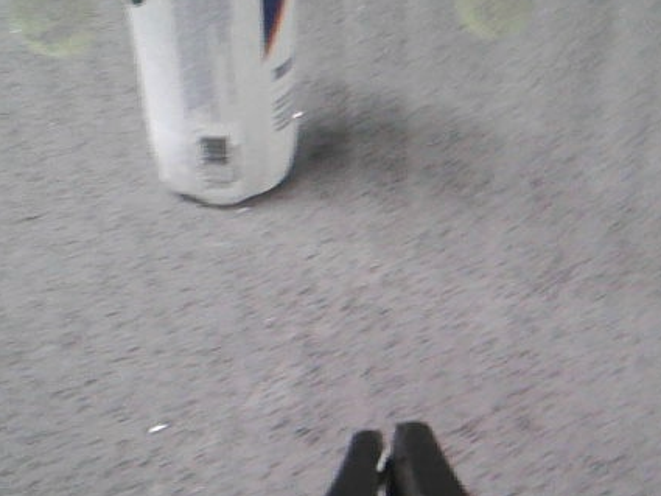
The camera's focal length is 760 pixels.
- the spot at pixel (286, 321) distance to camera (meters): 0.335
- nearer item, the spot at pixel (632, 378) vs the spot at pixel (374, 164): spot at pixel (632, 378)
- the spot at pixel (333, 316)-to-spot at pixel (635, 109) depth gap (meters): 0.112
